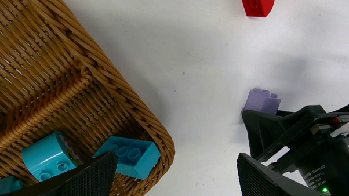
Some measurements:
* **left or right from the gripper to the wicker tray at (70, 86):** Left.
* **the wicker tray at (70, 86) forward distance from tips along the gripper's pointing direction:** 4.6 cm.
